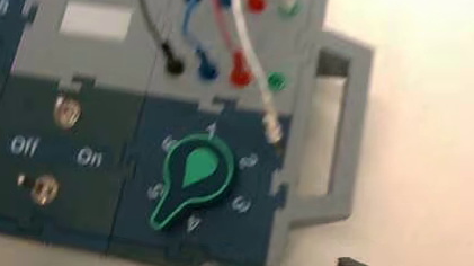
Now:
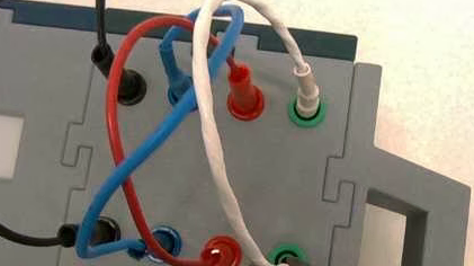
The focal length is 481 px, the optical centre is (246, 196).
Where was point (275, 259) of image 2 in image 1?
[269, 80]
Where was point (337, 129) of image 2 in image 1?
[304, 18]
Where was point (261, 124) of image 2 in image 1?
[264, 15]
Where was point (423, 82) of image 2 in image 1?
[365, 28]
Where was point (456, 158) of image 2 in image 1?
[384, 73]
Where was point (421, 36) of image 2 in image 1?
[365, 2]
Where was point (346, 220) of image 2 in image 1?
[307, 62]
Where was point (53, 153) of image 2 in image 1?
[149, 26]
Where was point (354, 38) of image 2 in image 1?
out of view
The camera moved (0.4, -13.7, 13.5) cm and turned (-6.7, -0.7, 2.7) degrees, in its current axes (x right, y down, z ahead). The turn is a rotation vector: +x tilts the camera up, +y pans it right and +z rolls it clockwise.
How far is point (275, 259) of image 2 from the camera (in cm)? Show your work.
In image 1: (269, 80)
Lens distortion: small
Without the rotation = (269, 80) rotated by (6.7, 0.7, -2.7) degrees = (269, 17)
Shift in y = 17 − 259 = -242 px
Pixels from centre = 17 − 196 = -179 px
Depth = (focal length × move down − pixels from centre × move ahead) ÷ shift = (481 × (-13.7) − (-179) × 13.5) ÷ (-242) = (-6589.7 − (-2416.5)) ÷ (-242) = -4173.2 ÷ (-242) = 17.2 cm
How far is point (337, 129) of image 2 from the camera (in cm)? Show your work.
In image 1: (304, 18)
Lens distortion: small
Without the rotation = (304, 18) rotated by (6.7, 0.7, -2.7) degrees = (303, -52)
Shift in y = -52 − 129 = -181 px
Pixels from centre = -52 − 196 = -248 px
Depth = (focal length × move down − pixels from centre × move ahead) ÷ shift = (481 × (-13.7) − (-248) × 13.5) ÷ (-181) = (-6589.7 − (-3348)) ÷ (-181) = -3241.7 ÷ (-181) = 17.9 cm
